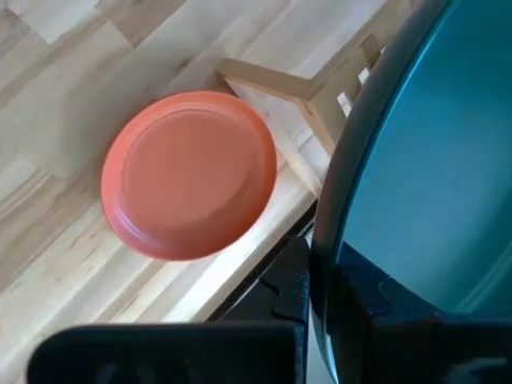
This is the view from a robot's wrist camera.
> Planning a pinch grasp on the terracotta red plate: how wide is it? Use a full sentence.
Measured across, the terracotta red plate comes to 7.6in.
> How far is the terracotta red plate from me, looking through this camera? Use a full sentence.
The distance from the camera to the terracotta red plate is 15.4in.
